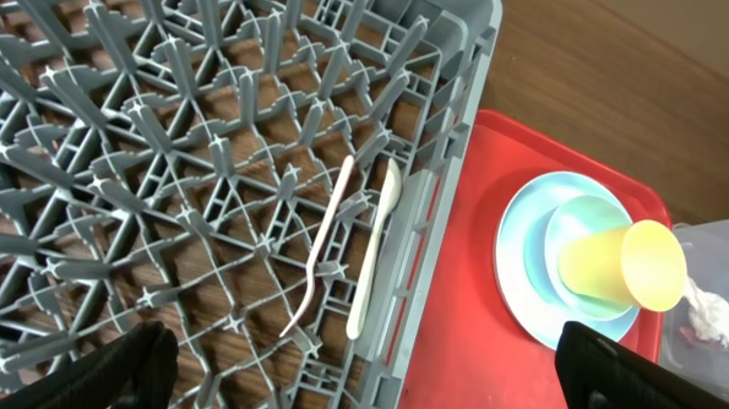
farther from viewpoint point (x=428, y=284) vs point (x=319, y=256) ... Point (x=319, y=256).
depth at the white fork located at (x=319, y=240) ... 33.0 centimetres.
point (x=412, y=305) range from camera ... 26.6 centimetres.
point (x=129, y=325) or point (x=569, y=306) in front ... Point (x=129, y=325).
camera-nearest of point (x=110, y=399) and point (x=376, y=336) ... Point (x=110, y=399).
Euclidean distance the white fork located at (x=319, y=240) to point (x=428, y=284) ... 10.3 centimetres.
